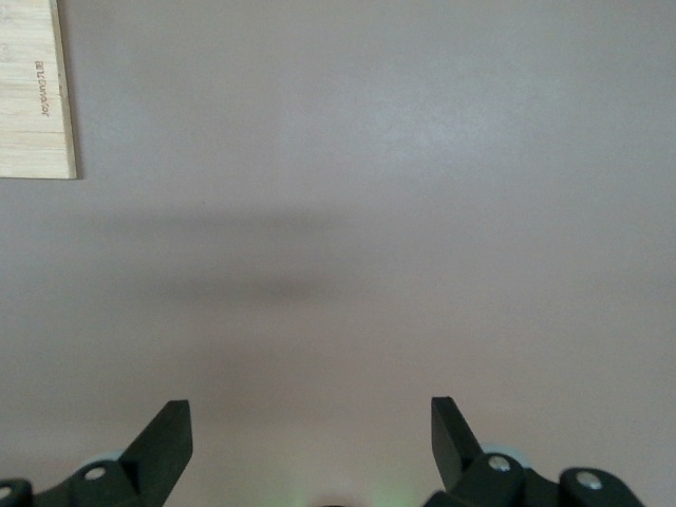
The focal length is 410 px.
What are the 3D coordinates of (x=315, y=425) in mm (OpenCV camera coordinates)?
(-41, 275, 659)

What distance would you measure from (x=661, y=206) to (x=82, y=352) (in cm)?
89.3

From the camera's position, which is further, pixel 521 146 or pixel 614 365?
pixel 614 365

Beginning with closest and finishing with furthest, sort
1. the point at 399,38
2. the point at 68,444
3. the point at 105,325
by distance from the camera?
the point at 399,38 < the point at 105,325 < the point at 68,444

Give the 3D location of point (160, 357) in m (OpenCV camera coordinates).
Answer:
(-0.285, 0.162, 0.643)

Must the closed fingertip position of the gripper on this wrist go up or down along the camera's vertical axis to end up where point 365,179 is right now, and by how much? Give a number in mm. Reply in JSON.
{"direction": "up", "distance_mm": 167}

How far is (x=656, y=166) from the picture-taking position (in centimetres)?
55.6

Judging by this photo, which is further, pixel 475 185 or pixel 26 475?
pixel 26 475

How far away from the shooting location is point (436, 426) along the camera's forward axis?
140 millimetres

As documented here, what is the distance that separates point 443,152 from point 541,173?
5.52 inches

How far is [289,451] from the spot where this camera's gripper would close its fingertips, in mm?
577

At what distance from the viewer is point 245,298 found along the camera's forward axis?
2.028 feet

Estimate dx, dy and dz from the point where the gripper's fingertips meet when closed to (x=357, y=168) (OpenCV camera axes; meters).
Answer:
(0.034, -0.181, 0.408)

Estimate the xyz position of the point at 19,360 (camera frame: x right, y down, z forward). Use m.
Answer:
(-0.517, 0.170, 0.652)

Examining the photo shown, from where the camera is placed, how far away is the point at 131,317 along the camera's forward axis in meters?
0.631

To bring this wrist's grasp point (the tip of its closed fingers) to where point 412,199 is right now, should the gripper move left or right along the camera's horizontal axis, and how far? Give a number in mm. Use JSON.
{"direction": "right", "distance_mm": 112}

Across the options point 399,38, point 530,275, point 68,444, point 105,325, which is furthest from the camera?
point 68,444

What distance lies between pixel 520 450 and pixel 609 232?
369 millimetres

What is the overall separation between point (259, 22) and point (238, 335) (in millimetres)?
444

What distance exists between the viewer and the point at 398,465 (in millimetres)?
670

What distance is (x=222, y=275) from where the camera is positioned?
0.612m

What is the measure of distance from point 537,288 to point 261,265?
0.408 metres

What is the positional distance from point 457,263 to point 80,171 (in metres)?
0.563

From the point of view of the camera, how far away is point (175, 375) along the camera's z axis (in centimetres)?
64.9

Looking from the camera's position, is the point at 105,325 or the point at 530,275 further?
the point at 105,325

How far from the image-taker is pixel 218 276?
2.009ft

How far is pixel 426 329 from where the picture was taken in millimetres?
619
